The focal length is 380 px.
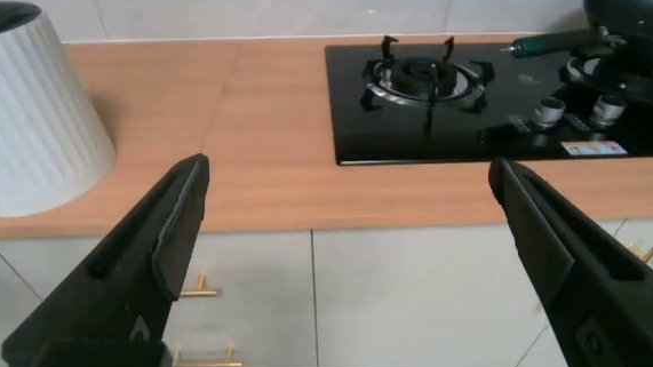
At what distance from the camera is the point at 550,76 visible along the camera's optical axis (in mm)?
691

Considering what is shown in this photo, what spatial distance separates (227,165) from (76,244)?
0.216m

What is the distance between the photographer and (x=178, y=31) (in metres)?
0.852

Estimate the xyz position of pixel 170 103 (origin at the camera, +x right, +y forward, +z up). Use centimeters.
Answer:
(-25.4, 60.3, 13.1)

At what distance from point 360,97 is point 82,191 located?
0.427 meters

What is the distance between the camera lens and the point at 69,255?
48.7 cm

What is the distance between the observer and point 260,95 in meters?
0.627

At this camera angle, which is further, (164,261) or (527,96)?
(527,96)

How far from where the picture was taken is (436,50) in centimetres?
77.7

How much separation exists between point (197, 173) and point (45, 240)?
47.8 cm

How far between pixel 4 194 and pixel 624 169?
77.2cm

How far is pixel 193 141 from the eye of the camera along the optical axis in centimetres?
52.5

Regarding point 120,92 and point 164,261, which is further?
point 120,92

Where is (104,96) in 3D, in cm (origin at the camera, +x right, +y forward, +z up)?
(-37.0, 61.3, 14.5)

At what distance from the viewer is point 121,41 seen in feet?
2.809

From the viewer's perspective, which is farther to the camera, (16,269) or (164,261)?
(16,269)

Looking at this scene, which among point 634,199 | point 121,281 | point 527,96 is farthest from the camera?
point 527,96

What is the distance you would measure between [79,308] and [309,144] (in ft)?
1.528

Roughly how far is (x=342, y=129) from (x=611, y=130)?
40.7 cm

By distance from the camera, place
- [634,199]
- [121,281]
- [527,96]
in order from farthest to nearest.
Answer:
[527,96] → [634,199] → [121,281]

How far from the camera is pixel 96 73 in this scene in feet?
2.217

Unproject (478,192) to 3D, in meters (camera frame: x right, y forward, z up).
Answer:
(0.190, 0.465, -0.012)

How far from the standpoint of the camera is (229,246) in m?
0.484
